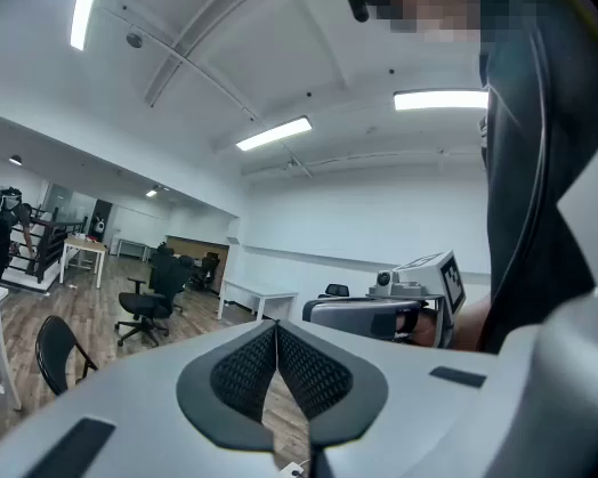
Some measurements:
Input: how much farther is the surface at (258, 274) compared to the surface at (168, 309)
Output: 2.08 metres.
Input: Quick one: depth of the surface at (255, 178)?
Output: The camera is 3.91 metres from the surface at (255, 178).
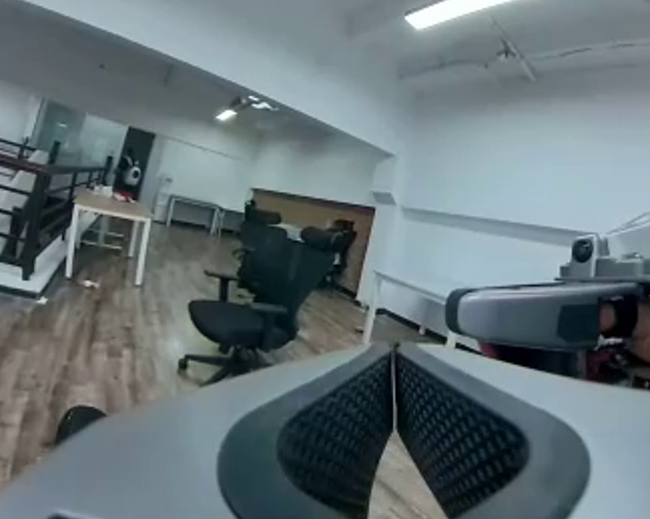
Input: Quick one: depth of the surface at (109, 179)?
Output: The camera is 6.07 metres from the surface at (109, 179).
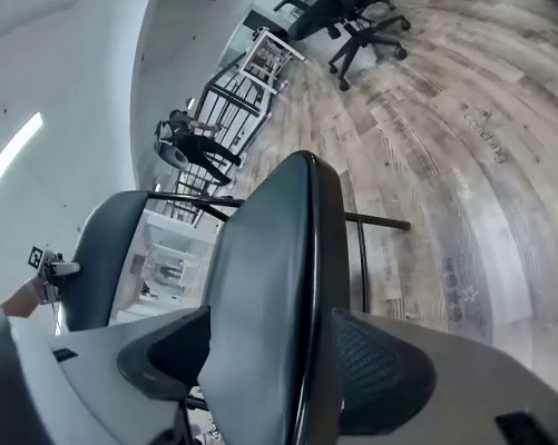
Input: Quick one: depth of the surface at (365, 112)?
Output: The camera is 0.69 metres from the surface at (365, 112).
